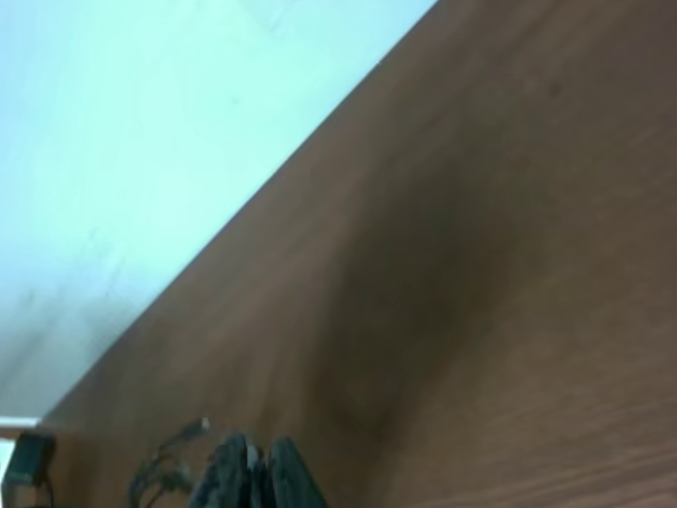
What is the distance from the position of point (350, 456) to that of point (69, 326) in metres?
0.570

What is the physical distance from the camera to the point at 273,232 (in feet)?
2.082

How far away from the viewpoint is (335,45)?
21.04 inches

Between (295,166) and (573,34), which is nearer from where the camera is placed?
(573,34)

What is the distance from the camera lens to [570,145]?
399 millimetres

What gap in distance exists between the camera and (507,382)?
0.395 metres

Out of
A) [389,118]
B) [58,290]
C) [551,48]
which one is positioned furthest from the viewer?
[58,290]

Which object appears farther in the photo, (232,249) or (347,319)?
(232,249)

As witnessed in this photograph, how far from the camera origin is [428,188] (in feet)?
1.582

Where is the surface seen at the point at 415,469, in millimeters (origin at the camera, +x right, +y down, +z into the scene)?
(57, 164, 430)

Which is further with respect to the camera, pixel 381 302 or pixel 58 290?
pixel 58 290

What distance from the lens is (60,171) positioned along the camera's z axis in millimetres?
567

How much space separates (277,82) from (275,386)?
1.017 ft

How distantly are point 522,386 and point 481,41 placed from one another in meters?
0.277

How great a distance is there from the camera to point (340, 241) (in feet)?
1.804

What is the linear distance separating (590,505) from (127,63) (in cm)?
48.9

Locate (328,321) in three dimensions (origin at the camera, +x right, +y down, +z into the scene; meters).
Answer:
(-0.012, 0.065, 0.537)

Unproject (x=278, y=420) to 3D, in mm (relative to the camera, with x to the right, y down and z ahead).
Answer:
(-62, 169, 556)

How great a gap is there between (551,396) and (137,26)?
0.429 metres

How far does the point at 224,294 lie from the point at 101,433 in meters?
0.400

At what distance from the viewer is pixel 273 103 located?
57.4 centimetres

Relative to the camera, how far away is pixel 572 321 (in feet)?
1.220

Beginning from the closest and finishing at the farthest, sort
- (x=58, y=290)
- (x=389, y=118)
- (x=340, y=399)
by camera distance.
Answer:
(x=340, y=399), (x=389, y=118), (x=58, y=290)
